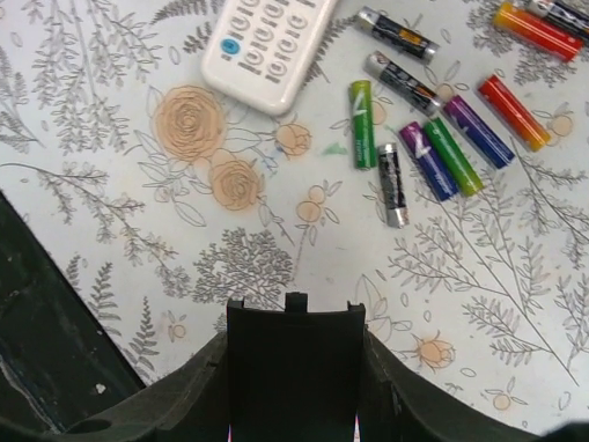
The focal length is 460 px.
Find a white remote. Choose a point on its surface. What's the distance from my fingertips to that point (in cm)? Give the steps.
Where the fingertips would meet: at (295, 341), depth ≈ 14.9 cm
White remote: at (265, 41), depth ≈ 21.4 cm
Ahead = object depth − fingertip depth = 21.4 − 14.9 = 6.5 cm
Right of the fingertips ≈ -1.5 cm
Down from the fingertips ≈ -13.3 cm
Straight-line distance = √(ahead² + right² + down²) = √(6.5² + (-1.5)² + (-13.3)²) = 14.9 cm
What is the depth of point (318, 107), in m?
0.237
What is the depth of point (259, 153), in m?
0.244
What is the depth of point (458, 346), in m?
0.250
